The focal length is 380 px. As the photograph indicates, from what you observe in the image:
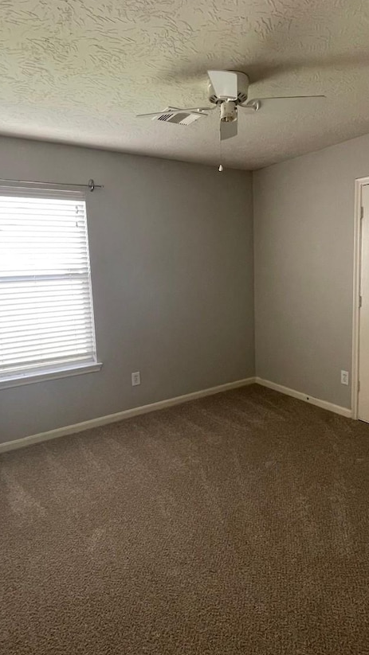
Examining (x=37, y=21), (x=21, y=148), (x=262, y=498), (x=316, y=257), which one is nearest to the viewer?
(x=37, y=21)

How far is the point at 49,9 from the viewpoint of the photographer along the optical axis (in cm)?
143

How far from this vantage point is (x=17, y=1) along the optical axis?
1389 mm

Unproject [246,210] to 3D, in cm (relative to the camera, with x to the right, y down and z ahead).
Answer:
(70, -131, 412)

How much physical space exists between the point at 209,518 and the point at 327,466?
97 cm

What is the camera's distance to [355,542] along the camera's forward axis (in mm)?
1943

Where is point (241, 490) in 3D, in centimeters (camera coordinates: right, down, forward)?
(37, 104, 245)

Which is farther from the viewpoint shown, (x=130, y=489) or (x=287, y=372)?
(x=287, y=372)

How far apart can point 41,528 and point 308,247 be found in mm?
3089

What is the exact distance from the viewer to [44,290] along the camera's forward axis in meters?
3.20

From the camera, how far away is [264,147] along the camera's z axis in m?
3.18

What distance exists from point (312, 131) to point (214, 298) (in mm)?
1852

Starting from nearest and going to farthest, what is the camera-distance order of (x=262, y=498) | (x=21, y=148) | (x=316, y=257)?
(x=262, y=498), (x=21, y=148), (x=316, y=257)

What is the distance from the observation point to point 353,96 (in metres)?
2.18

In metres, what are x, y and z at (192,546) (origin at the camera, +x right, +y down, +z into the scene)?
(0.05, 1.14, 2.02)

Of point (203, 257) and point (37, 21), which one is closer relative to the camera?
point (37, 21)

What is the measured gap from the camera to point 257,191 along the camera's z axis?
4089 millimetres

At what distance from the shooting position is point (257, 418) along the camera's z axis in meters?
3.52

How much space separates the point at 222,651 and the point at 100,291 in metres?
2.64

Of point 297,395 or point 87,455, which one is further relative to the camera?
point 297,395

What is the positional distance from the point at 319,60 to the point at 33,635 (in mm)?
2851

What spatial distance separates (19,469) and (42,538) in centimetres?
85

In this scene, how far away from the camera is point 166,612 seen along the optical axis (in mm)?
1661
